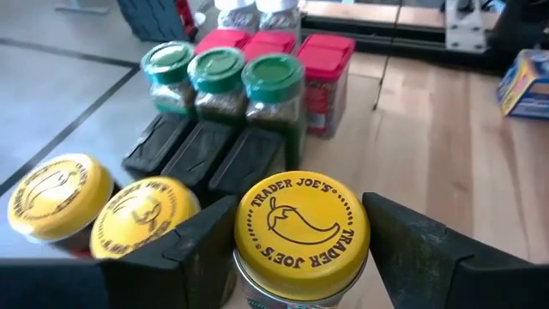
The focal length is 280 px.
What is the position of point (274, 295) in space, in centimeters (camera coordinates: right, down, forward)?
(0.0, 4.1, 8.2)

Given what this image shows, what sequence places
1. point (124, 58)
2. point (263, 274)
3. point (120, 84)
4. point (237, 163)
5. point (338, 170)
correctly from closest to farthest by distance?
1. point (263, 274)
2. point (237, 163)
3. point (338, 170)
4. point (120, 84)
5. point (124, 58)

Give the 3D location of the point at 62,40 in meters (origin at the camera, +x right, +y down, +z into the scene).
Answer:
(-2.135, -1.163, 2.744)

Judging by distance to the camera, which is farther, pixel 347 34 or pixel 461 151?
pixel 347 34

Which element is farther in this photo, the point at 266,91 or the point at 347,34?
the point at 347,34

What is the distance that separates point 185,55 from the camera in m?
0.223

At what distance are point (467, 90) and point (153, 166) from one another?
0.418 metres

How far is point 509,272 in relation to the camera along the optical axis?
0.045 meters

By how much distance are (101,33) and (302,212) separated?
11.333 ft

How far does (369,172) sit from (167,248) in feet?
0.941

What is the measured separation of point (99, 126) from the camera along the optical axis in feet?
5.732

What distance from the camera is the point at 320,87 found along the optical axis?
0.246 m

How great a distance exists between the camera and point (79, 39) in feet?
8.961

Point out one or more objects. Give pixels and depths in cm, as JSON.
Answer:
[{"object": "yellow-lidded spice jar", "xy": [302, 227], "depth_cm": 8.7}]

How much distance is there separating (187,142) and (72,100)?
242.8 centimetres

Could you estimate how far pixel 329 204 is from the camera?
0.093m

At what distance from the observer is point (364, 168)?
32.3 cm

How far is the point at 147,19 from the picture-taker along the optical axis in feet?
7.411
